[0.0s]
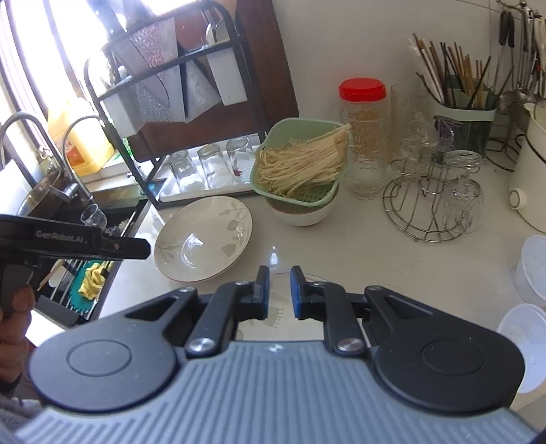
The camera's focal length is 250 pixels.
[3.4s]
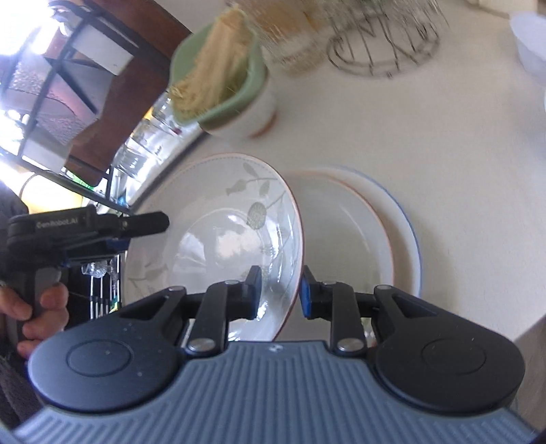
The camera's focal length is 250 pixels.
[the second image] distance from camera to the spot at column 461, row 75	20.4 cm
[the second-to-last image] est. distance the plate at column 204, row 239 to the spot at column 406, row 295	34.5 cm
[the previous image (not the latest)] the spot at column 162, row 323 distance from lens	6.2 cm
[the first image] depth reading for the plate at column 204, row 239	44.1 cm
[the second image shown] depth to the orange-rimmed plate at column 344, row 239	20.9 cm
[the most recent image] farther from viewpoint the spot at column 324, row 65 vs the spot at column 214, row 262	The spot at column 324, row 65
